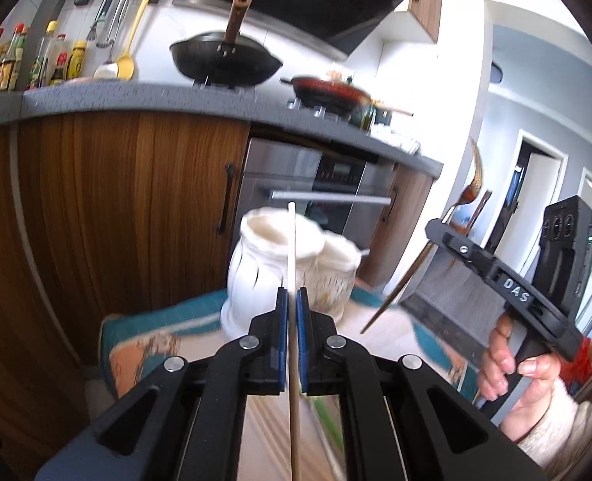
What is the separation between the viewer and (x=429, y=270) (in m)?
1.924

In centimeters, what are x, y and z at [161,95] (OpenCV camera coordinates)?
(-20.7, -22.4, 27.9)

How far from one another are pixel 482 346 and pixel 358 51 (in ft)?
6.585

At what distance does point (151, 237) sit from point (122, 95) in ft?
0.913

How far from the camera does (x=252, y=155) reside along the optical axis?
1.527 feet

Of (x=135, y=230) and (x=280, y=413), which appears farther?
(x=135, y=230)

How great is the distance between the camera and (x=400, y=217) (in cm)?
101.9

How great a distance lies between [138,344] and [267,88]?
107.6 centimetres

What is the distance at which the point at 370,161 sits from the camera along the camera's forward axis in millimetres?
831

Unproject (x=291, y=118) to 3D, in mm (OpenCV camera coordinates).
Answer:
(-8, -244, 440)

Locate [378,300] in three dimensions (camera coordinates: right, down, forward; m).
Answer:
(0.158, 0.115, 0.428)

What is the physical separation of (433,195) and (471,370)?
1008 millimetres

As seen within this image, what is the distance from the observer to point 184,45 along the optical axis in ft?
1.382

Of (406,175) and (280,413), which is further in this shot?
(406,175)

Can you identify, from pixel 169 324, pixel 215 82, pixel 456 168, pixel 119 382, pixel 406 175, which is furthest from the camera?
pixel 456 168

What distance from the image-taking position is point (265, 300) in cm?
22.0

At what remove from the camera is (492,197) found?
2.623m

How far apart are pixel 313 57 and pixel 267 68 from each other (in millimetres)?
573

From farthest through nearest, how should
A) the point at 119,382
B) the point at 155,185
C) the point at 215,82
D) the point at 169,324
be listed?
the point at 215,82
the point at 155,185
the point at 169,324
the point at 119,382

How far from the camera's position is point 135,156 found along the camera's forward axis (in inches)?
12.77

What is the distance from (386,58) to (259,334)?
5.488ft

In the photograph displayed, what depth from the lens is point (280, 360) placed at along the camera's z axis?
0.075 metres

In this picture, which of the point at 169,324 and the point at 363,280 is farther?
the point at 363,280
